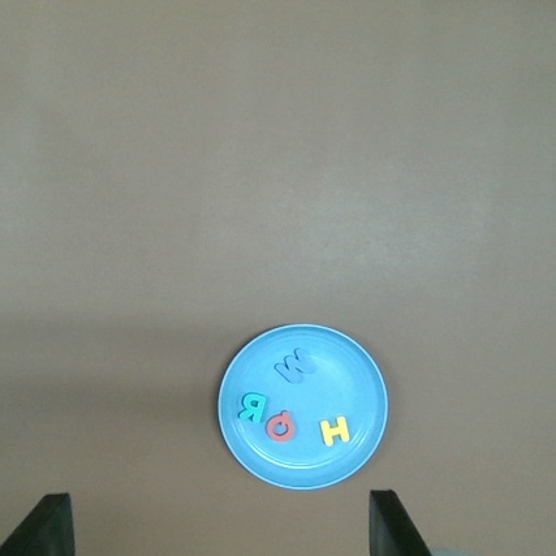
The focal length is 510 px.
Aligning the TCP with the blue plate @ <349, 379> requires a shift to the right.
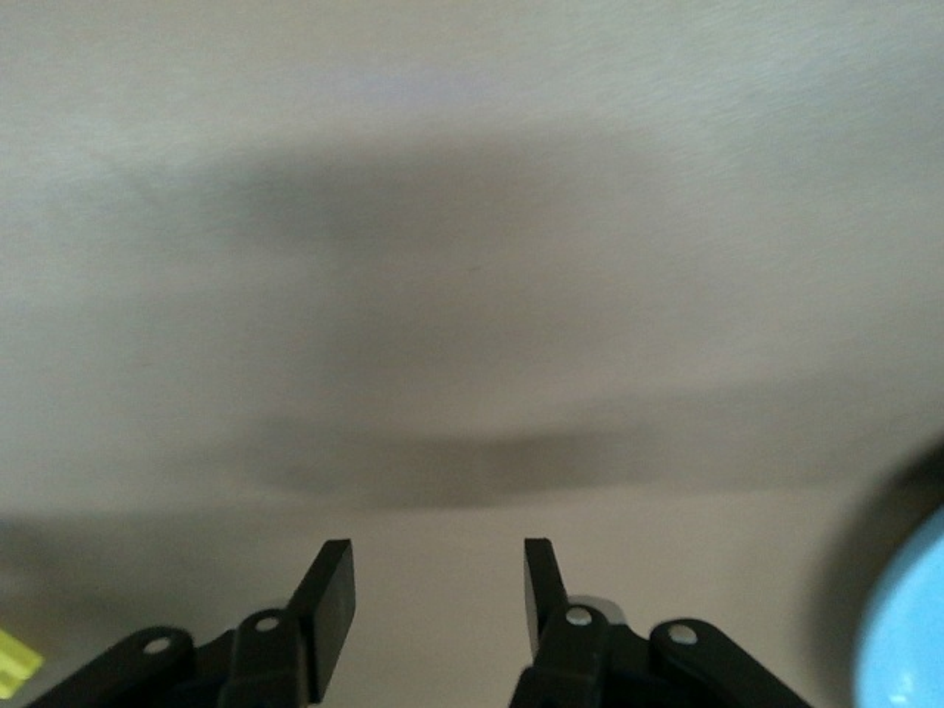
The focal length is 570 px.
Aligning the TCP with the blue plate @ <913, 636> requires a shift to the right.
